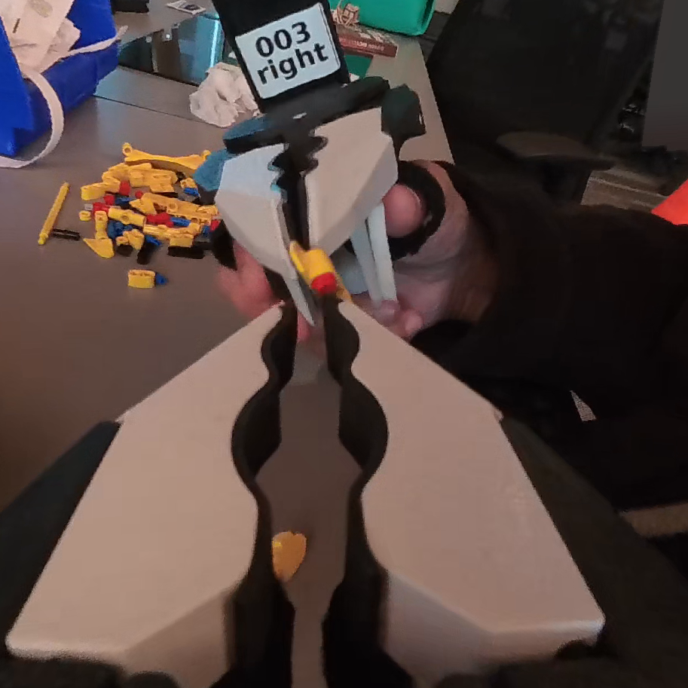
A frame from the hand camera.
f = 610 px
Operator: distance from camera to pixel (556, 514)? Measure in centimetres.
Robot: roughly 8.0 cm
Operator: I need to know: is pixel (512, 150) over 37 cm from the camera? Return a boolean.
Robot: true
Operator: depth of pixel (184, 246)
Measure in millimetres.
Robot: roughly 405 mm
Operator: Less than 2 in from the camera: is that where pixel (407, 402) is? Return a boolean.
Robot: false
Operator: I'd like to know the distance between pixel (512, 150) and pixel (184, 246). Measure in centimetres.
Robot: roughly 62.0 cm
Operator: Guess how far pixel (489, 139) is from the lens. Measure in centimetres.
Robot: roughly 120.3 cm
